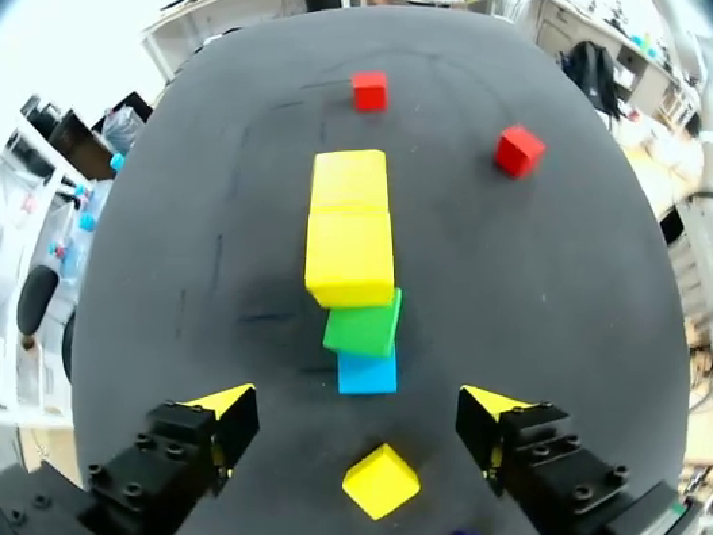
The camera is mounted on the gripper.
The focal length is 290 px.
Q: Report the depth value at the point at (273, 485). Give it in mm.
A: 142 mm
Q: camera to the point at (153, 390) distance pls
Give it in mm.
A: 170 mm
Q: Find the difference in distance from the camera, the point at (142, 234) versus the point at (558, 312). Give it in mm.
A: 59 mm
